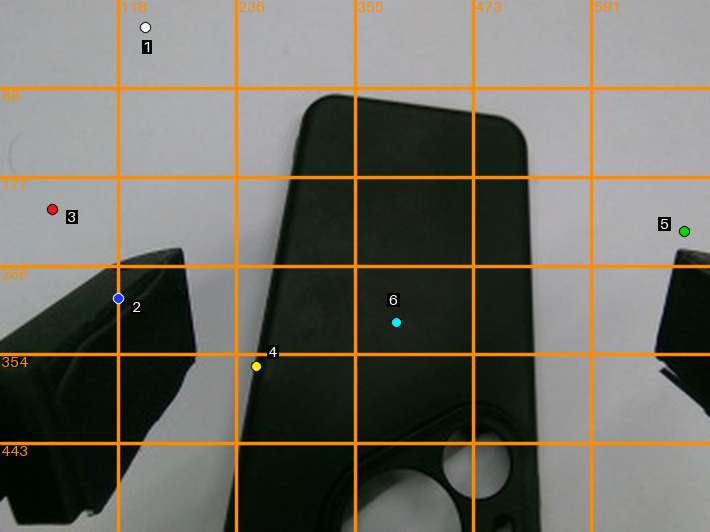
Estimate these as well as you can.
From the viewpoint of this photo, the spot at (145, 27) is 0.19 metres away.
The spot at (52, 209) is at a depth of 0.16 metres.
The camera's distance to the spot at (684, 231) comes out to 0.16 metres.
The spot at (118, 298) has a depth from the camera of 0.08 metres.
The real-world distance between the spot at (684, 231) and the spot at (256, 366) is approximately 0.15 metres.
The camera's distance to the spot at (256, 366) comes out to 0.13 metres.
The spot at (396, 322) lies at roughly 0.14 metres from the camera.
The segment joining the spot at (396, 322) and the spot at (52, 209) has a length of 0.11 metres.
